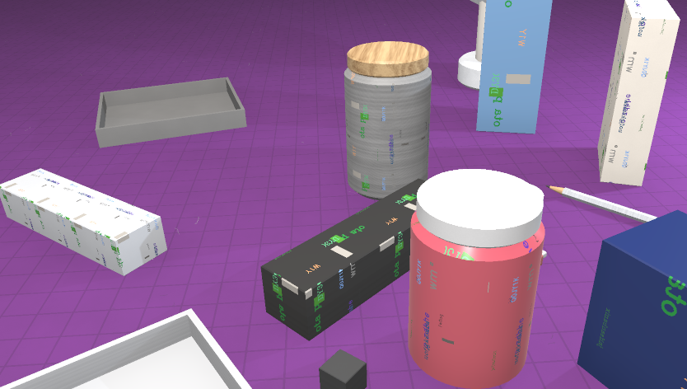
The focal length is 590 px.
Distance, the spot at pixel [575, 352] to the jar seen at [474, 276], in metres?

0.124 m

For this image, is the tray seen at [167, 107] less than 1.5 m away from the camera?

yes

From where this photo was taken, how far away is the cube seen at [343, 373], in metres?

About 0.350 m.

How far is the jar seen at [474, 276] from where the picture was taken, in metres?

Roughly 0.317 m from the viewpoint.

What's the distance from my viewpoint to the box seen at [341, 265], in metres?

0.410 m.

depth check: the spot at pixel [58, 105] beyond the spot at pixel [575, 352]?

yes

